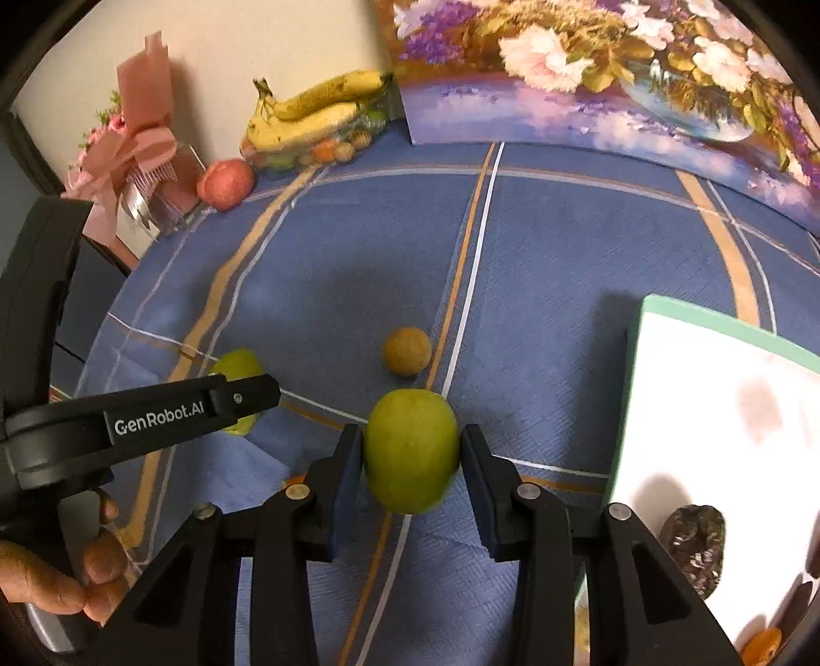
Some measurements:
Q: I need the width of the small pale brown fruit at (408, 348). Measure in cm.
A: About 2.6 centimetres, judging by the image.
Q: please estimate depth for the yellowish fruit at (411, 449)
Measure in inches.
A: The yellowish fruit at (411, 449) sits about 4.2 inches away.
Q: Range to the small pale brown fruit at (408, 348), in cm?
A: 16.1 centimetres from the camera.
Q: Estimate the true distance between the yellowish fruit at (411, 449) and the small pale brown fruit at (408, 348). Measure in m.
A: ~0.066 metres
